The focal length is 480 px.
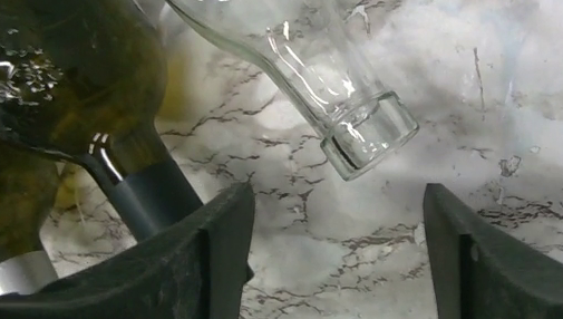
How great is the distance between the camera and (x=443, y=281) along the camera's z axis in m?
0.113

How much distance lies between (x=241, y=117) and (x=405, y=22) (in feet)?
0.281

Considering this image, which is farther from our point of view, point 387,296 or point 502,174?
point 387,296

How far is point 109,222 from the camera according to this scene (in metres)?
0.276

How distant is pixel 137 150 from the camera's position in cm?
19.3

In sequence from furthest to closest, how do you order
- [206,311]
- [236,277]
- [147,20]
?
1. [147,20]
2. [236,277]
3. [206,311]

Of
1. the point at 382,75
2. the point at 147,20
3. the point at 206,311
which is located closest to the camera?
the point at 206,311

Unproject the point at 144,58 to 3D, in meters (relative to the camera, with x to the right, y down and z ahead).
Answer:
(-0.053, -0.040, 0.199)

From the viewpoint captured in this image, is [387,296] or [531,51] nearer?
[531,51]

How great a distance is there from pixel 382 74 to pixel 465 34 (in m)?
0.035

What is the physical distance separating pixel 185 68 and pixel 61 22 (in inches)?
2.51

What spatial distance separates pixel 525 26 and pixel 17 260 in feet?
0.775

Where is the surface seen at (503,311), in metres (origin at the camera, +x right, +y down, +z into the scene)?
(0.031, 0.022, 0.066)

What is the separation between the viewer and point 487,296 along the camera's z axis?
0.074 metres

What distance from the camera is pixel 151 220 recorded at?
18.8 centimetres

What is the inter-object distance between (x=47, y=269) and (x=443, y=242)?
7.99 inches

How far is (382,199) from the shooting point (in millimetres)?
193

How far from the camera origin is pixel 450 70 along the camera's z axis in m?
0.173

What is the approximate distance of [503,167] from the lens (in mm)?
167

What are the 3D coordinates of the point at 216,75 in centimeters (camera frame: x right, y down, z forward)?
(-2.9, -3.9, 22.9)

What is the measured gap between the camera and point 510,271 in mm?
76

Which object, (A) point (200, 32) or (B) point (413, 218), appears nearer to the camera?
(B) point (413, 218)

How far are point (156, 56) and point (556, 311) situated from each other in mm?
186
